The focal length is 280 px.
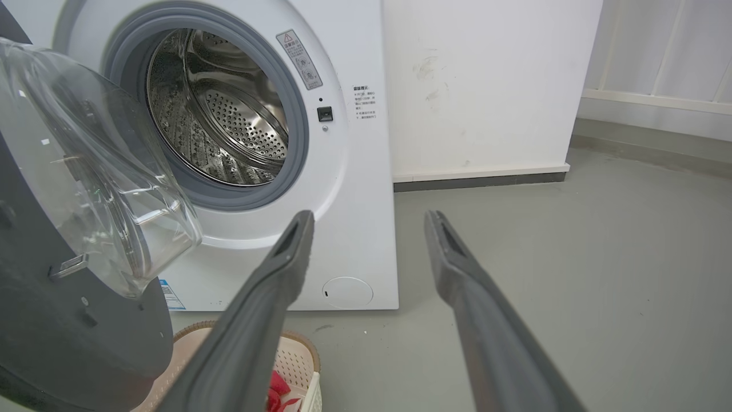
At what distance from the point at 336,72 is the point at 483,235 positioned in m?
0.699

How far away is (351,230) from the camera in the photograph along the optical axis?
0.530 m

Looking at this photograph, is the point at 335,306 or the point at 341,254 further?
the point at 335,306

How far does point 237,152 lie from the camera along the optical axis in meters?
0.872

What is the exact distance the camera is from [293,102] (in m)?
0.430

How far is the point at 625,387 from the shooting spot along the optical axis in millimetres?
486

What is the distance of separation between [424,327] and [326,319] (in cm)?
23.4

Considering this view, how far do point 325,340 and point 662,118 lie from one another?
176.5 centimetres

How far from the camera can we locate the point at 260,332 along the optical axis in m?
0.068

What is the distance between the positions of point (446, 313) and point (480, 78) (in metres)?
0.736

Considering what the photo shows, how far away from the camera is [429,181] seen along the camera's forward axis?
1.111 meters

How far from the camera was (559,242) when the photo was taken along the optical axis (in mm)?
817

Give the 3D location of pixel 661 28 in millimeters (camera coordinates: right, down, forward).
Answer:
(1224, -715, 1073)

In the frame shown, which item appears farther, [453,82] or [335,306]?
[453,82]

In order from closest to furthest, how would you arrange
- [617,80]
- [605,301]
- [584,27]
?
[605,301] < [584,27] < [617,80]

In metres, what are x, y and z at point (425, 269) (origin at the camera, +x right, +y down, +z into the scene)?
(0.174, 0.186, 0.786)

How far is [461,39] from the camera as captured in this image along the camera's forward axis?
2.829ft
